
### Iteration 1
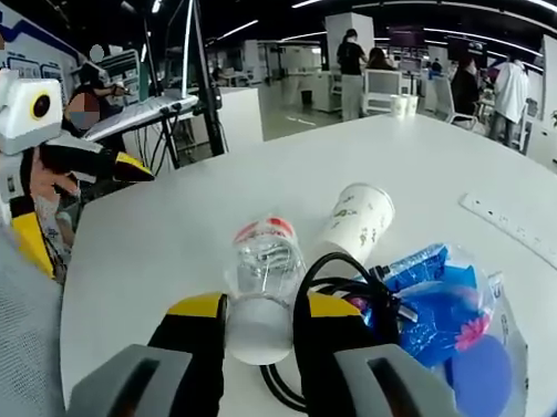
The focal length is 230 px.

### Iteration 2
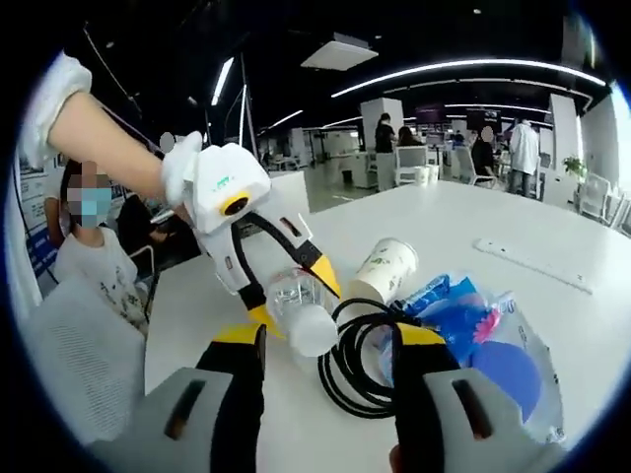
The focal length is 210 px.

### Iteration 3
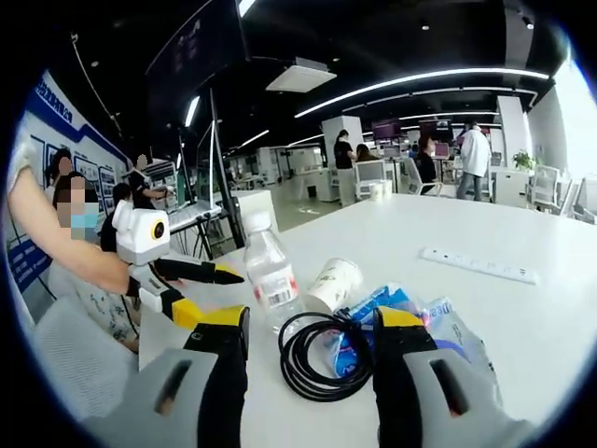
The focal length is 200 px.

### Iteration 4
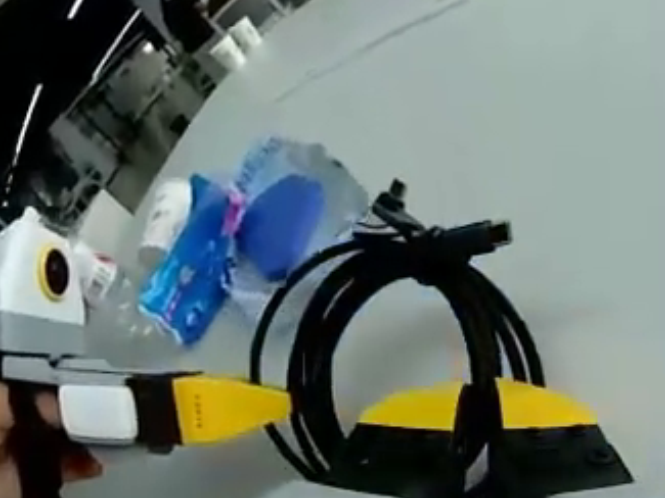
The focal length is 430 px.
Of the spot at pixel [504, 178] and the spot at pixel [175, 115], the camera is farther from the spot at pixel [175, 115].
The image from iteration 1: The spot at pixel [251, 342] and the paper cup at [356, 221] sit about 149 millimetres from each other.
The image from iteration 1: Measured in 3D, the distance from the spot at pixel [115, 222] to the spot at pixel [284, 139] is 435 millimetres.
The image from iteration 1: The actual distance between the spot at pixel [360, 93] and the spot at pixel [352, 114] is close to 353 millimetres.
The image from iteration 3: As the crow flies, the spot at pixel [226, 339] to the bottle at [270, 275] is 147 millimetres.
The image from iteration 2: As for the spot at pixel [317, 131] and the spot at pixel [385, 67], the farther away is the spot at pixel [317, 131].
